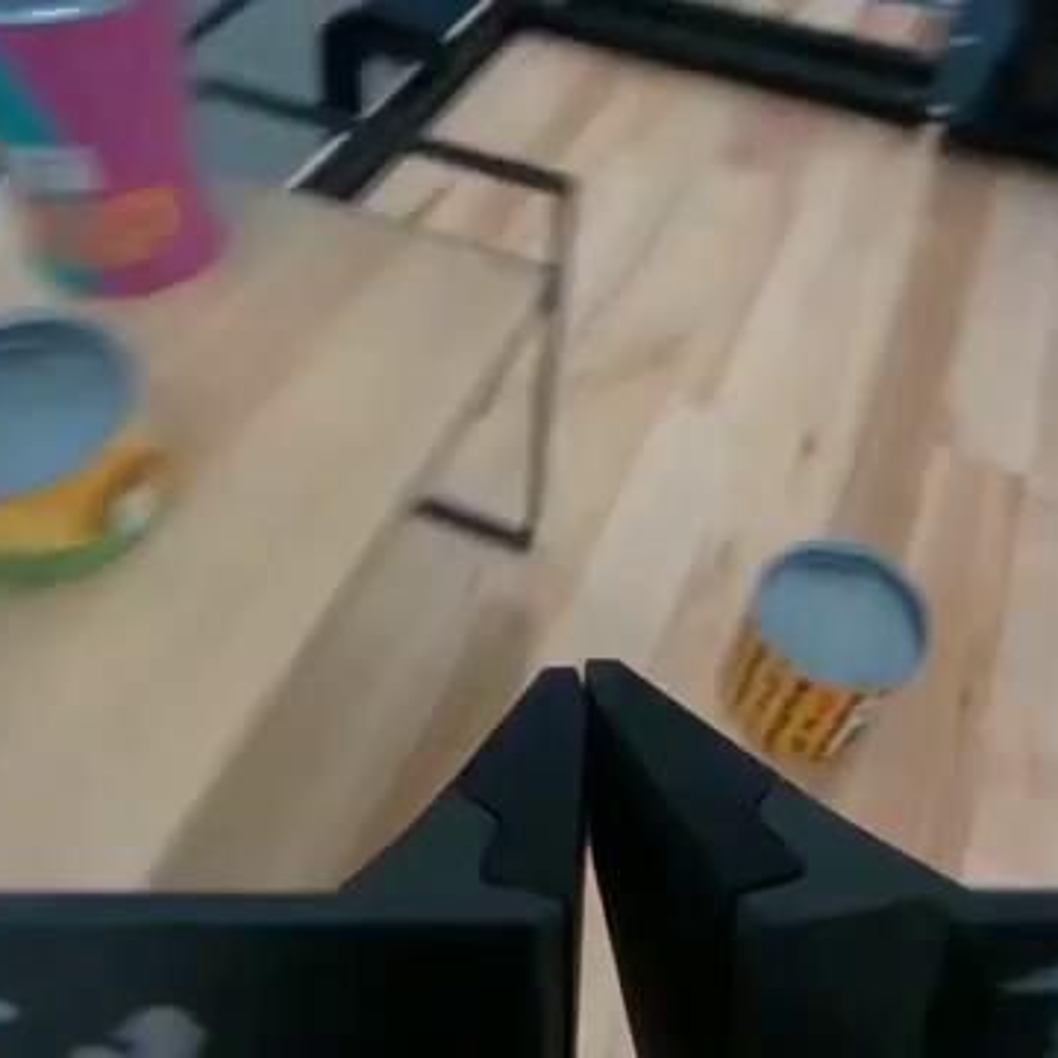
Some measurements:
Edge to edge, how wide is the whitish-grey lid seen at (841,615) (cm)? Tell me briefly.
Somewhere near 6.1 centimetres.
Say the depth of the whitish-grey lid seen at (841,615). I need it in cm. Tell me briefly.
Looks like 34.5 centimetres.
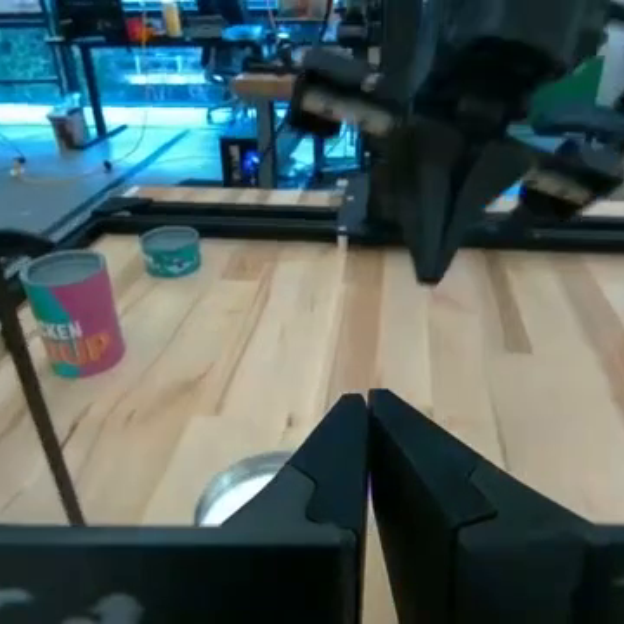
Edge to edge, how wide is the teal-labelled can seen at (172,243) (cm)? Tell me briefly.
Somewhere near 6.0 centimetres.
Say the depth of the teal-labelled can seen at (172,243). I need it in cm. Tell me briefly.
Looks like 61.2 centimetres.
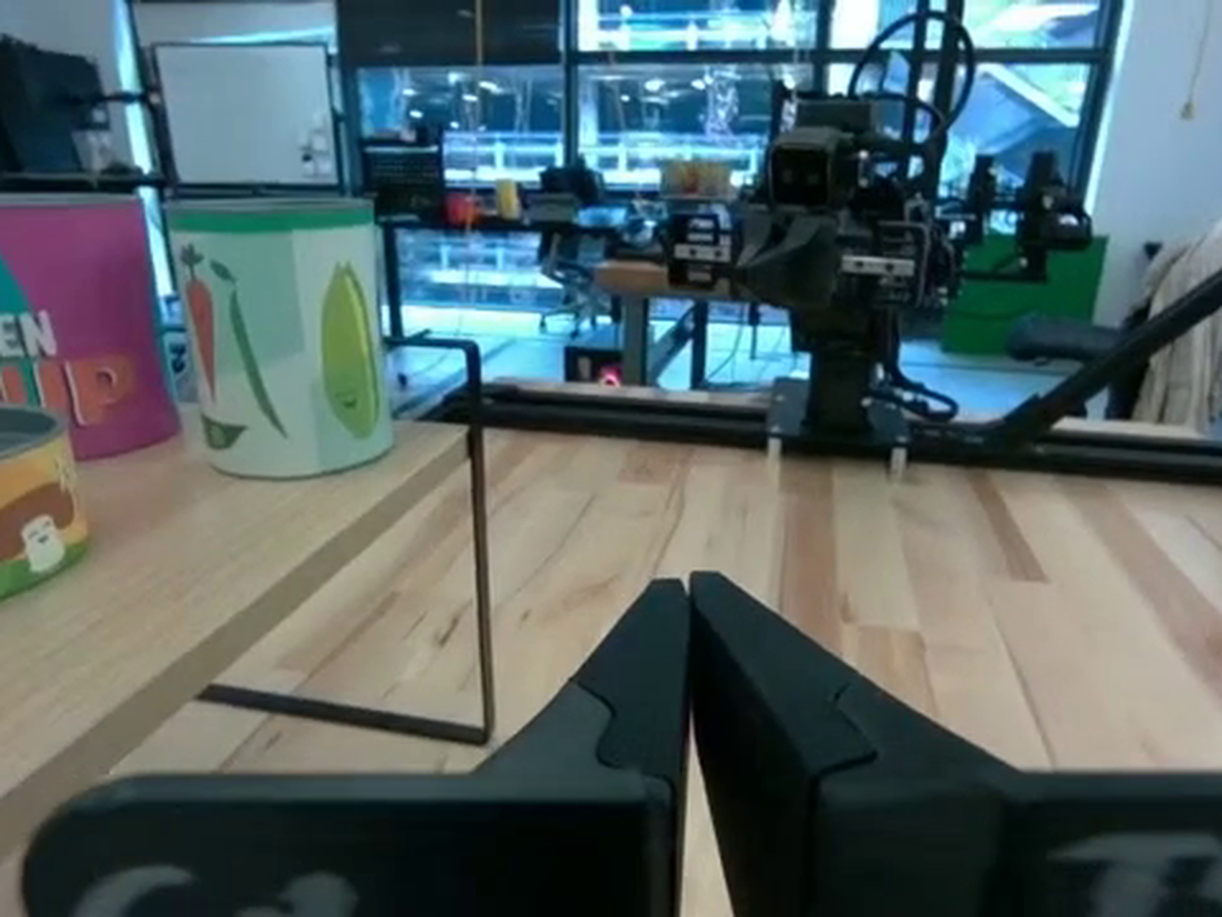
Edge to edge, how wide is the wide can seen at (278,255) (cm)? Tell me briefly.
Somewhere near 5.6 centimetres.
Say the depth of the wide can seen at (278,255). I need it in cm. Tell me briefly.
Looks like 23.8 centimetres.
